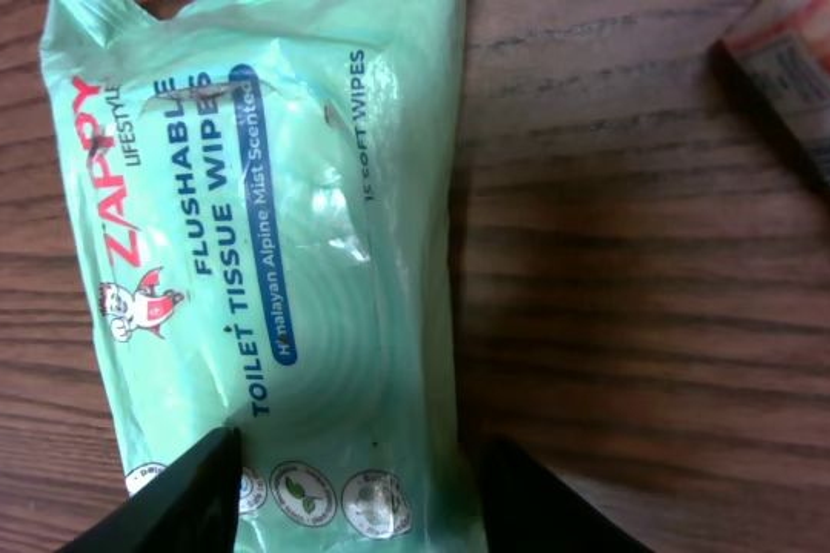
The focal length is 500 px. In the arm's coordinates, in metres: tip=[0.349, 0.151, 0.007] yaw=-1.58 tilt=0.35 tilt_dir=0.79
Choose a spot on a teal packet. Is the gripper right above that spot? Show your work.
Teal packet: at (257, 112)
Going straight down, the gripper lands at: (363, 457)
Gap right in the image ~ -0.015 m
Gap up in the image ~ 0.062 m
Image right, in the arm's axes = (cos(yaw), sin(yaw)) = (cos(-1.58), sin(-1.58)) = (-0.009, -1.000)
Image up, in the arm's axes = (-sin(yaw), cos(yaw)) = (1.000, -0.009)
Move = gap right * image right + gap up * image up = -0.015 * (-0.009, -1.000) + 0.062 * (1.000, -0.009) = (0.062, 0.014) m
New position = tip + move = (0.349, 0.151) + (0.062, 0.014) = (0.411, 0.165) m
Length of the move = sqrt(0.062**2 + 0.014**2) = 0.064 m
Lined up (within 0.02 m)? 0.064 >= 0.02, so no
